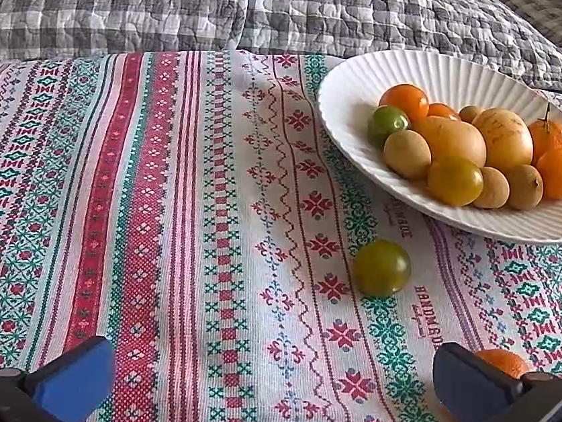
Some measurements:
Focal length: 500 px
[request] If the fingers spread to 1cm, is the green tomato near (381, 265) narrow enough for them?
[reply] no
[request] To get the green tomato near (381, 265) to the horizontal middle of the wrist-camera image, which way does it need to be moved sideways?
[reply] left
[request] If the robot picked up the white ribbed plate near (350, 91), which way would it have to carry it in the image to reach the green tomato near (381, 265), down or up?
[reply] down
